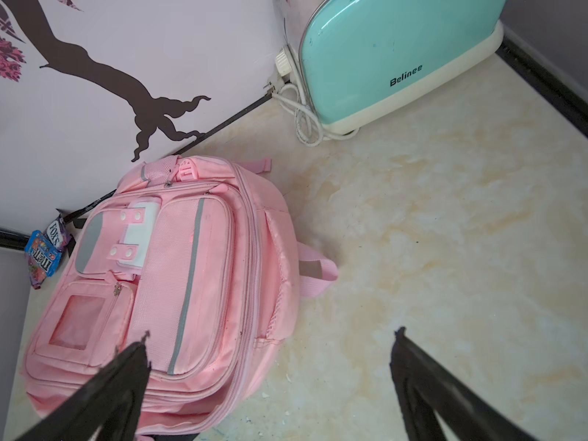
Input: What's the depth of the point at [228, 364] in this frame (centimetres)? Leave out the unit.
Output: 28.1
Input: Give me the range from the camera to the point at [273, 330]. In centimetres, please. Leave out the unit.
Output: 26.9
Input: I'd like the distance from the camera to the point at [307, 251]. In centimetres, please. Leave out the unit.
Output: 33.7
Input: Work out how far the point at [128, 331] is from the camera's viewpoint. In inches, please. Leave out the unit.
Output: 12.7
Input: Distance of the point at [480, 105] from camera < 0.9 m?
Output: yes
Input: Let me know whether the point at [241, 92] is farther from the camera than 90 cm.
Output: no
